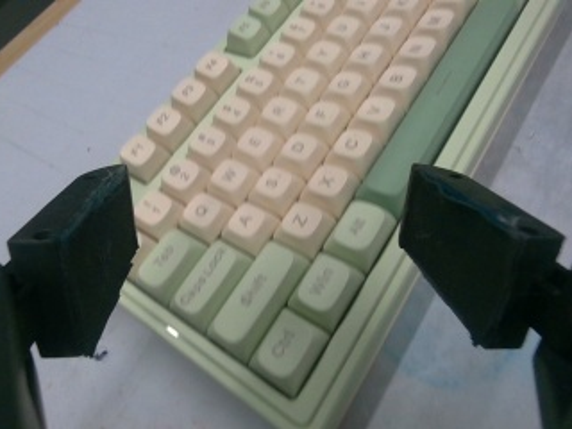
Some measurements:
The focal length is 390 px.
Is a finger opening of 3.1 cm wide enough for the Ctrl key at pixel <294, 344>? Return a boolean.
true
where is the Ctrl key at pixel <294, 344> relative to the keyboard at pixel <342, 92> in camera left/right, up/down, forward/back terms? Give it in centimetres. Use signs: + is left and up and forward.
[2.6, -9.2, -4.4]
